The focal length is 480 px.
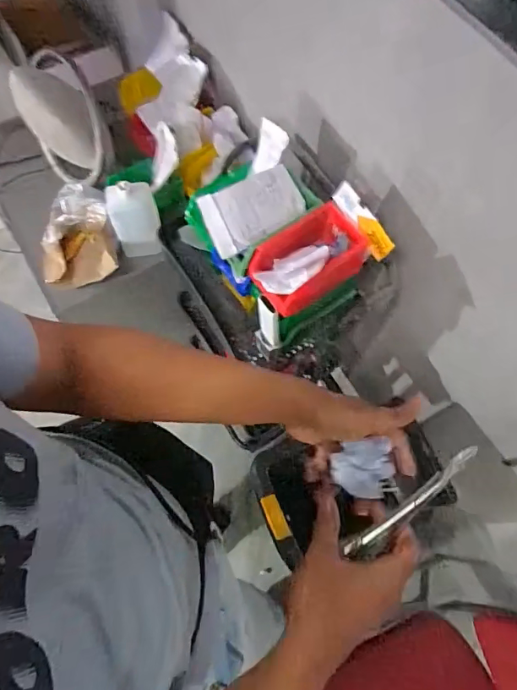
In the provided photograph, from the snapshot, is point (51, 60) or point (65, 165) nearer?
point (51, 60)

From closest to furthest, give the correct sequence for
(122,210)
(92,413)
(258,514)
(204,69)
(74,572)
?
(74,572)
(92,413)
(122,210)
(204,69)
(258,514)

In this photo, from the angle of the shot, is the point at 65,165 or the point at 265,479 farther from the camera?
the point at 265,479

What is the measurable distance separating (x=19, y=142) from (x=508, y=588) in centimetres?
157.1

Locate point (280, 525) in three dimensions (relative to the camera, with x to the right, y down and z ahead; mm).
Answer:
(45, 374, 994)

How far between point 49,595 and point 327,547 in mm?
227

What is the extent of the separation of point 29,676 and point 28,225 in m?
1.151

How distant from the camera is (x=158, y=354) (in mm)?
506

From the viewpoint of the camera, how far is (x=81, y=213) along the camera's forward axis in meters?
1.033

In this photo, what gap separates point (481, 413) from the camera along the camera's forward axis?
0.821m

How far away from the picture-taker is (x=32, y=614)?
0.939ft

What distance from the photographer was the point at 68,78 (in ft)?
3.449

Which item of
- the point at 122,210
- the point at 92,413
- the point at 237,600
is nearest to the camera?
the point at 92,413

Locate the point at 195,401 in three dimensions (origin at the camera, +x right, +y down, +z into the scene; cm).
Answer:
(-6.7, 6.0, 50.9)

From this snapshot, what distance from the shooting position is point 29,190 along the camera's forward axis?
1185 mm

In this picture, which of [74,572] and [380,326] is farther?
[380,326]

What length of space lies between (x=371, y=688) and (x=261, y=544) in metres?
0.444

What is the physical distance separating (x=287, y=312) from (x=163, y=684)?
1.712 feet

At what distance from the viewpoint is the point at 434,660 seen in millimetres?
1143

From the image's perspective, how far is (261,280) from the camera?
29.85 inches

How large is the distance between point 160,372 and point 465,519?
0.910 meters

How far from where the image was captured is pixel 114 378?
49.6 cm

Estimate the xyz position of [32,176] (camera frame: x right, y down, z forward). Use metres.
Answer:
(-0.551, -0.411, 1.169)
